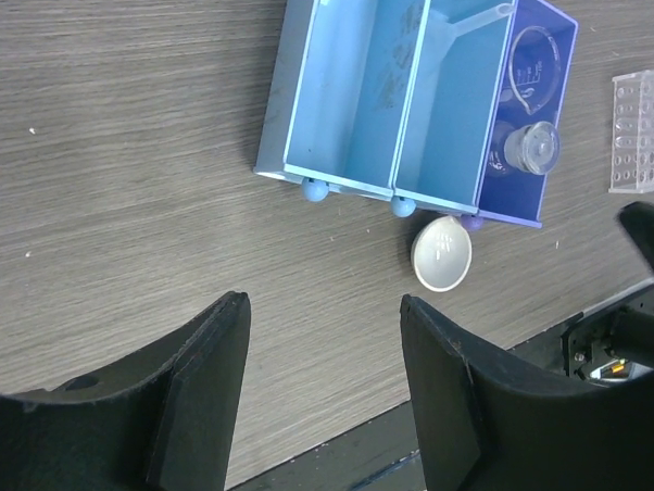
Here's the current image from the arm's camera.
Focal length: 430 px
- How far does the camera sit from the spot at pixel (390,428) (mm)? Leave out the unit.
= 402
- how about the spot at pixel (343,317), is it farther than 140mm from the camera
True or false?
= true
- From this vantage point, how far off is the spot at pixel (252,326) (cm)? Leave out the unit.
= 32.6
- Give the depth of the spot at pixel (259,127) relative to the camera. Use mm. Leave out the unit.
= 307
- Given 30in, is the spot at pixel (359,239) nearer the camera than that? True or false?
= true
